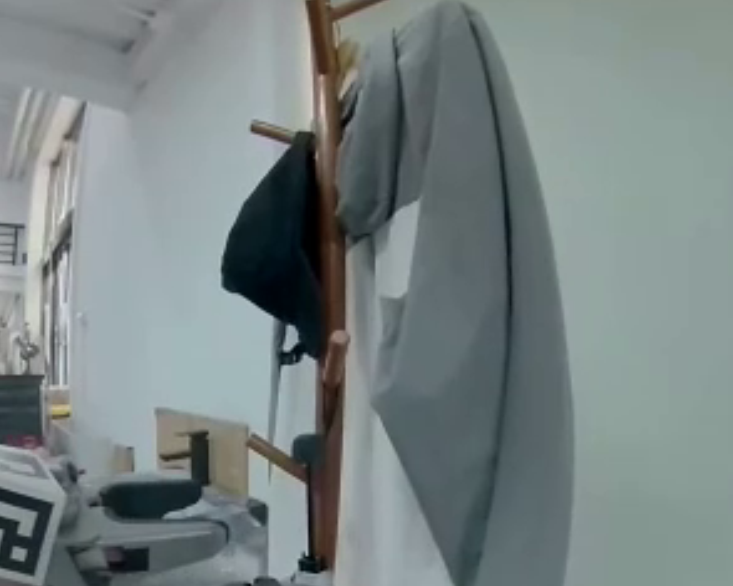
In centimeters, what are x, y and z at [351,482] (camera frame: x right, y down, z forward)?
(-0.9, 20.8, 38.4)

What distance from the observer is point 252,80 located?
3.823 ft

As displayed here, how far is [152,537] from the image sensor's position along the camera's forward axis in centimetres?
18.8

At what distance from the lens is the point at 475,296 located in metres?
0.215

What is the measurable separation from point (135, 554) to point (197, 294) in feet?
3.612

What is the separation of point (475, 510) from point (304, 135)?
0.423m

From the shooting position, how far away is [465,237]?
0.730 ft

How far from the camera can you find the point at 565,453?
18.9 cm

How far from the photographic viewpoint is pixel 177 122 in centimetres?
144.7

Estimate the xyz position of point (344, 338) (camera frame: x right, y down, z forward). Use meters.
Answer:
(-0.019, 0.040, 0.332)

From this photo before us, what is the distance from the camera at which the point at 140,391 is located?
1369mm

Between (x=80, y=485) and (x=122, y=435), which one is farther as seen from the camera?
(x=122, y=435)

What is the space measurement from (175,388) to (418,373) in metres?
1.250

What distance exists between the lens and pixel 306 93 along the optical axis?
1191 mm

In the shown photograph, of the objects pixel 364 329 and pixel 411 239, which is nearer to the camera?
pixel 411 239

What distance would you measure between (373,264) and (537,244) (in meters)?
0.221

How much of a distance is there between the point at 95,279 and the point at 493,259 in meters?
2.371

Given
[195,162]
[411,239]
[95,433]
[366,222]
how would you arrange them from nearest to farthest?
1. [411,239]
2. [366,222]
3. [195,162]
4. [95,433]

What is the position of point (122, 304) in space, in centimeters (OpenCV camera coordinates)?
(-115.9, 0.3, 157.9)

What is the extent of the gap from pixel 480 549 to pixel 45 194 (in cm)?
595.0

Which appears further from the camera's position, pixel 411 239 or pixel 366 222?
pixel 366 222

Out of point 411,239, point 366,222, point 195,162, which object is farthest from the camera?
point 195,162

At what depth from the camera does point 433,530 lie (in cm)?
20.4
